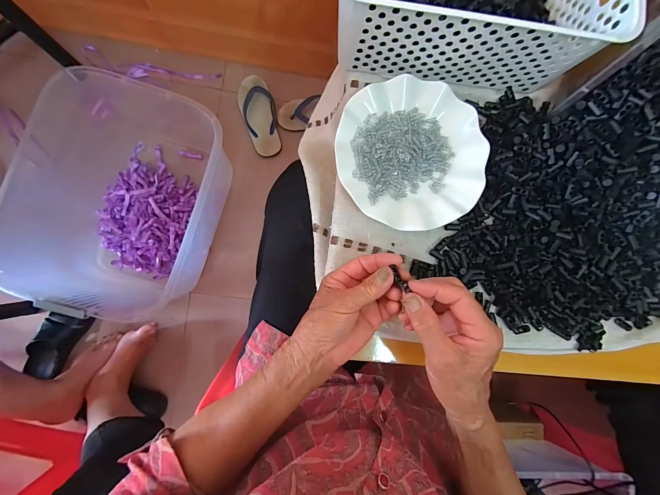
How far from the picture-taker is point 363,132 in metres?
0.35

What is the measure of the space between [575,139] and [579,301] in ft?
0.65

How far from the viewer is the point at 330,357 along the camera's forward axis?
286 millimetres

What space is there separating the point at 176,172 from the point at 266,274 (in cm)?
56.1

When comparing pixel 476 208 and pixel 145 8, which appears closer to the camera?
pixel 476 208

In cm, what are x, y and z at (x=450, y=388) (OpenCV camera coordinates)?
(10.5, 12.3, 25.0)

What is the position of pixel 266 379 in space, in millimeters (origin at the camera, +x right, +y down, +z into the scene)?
(-64, 132, 286)

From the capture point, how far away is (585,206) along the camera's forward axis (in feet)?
1.18

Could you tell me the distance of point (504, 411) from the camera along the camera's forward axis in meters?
0.59

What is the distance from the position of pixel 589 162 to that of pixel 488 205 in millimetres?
115

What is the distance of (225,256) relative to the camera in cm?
82.7

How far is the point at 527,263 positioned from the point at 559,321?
0.294 feet

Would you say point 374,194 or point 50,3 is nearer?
point 374,194

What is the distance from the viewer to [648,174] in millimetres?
339

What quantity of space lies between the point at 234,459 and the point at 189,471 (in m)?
0.04

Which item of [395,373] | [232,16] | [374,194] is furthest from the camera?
[232,16]

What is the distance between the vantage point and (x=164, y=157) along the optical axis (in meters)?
0.80

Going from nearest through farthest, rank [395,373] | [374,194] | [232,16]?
[374,194] < [395,373] < [232,16]

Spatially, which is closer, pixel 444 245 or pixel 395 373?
pixel 444 245

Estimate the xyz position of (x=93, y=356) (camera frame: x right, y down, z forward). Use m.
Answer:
(-0.581, 0.267, 0.703)

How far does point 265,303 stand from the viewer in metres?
0.42

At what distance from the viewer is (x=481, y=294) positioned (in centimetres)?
35.9

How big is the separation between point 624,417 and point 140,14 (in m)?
1.43
